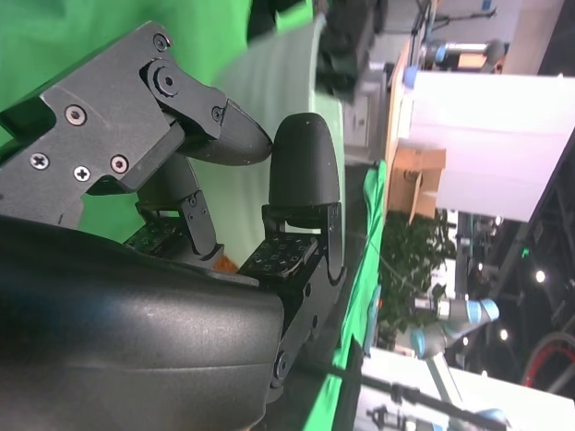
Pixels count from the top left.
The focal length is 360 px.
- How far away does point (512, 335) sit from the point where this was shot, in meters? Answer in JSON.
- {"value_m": 5.6}
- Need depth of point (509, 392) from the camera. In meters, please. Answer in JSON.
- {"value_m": 1.8}
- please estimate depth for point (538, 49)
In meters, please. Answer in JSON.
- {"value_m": 4.2}
